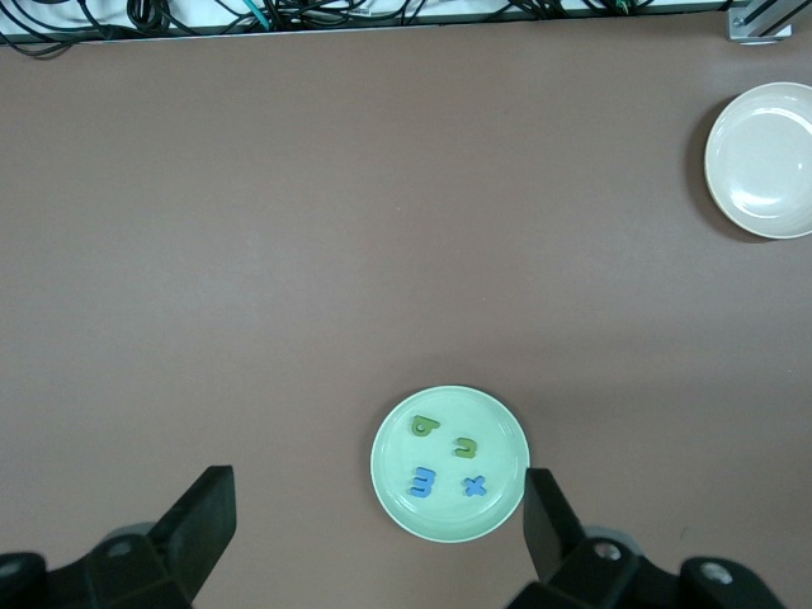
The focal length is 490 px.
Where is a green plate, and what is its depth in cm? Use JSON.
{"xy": [451, 520], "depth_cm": 63.4}
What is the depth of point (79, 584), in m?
0.10
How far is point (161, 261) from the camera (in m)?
0.63
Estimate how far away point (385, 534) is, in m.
0.64
